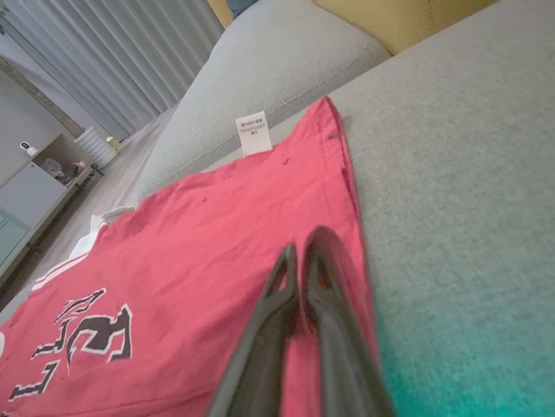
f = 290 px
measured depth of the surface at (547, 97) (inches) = 5.1
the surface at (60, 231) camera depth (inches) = 93.1
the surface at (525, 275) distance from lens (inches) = 3.3
